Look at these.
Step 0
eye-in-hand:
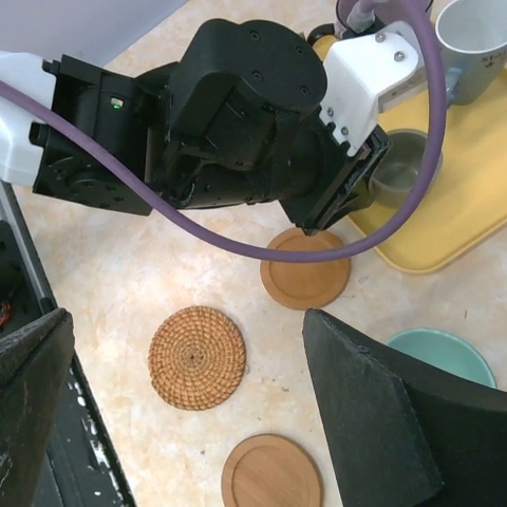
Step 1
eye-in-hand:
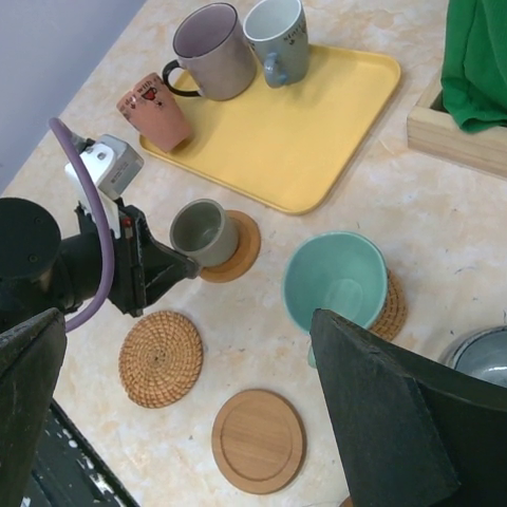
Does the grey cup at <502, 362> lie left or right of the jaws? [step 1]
right

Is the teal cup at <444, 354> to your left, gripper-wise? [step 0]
No

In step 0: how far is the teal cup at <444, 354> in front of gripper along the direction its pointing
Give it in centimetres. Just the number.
6.7

